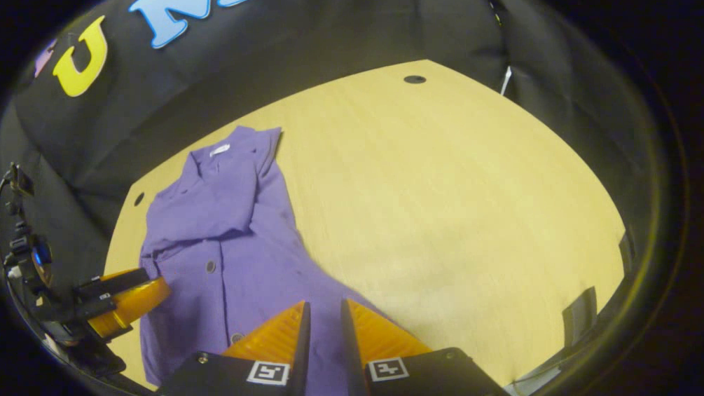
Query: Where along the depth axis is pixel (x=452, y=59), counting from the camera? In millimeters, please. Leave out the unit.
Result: 523
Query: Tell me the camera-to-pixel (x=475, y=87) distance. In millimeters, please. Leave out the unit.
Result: 400
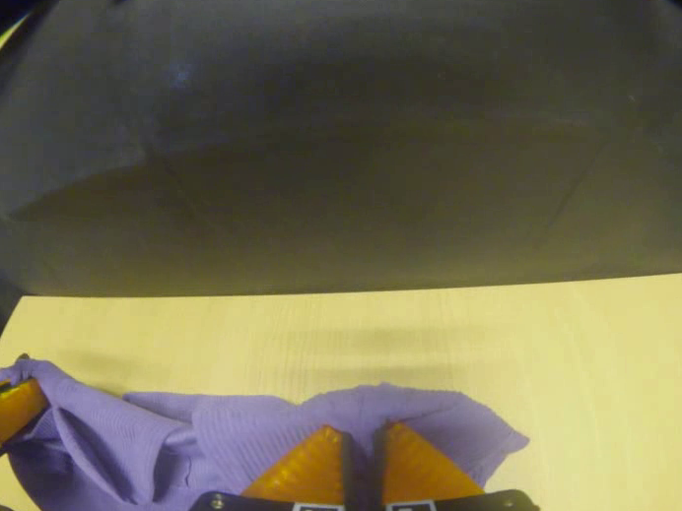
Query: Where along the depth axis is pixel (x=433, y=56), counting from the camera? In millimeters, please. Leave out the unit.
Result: 155
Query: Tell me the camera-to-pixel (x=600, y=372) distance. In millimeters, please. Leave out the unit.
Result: 232
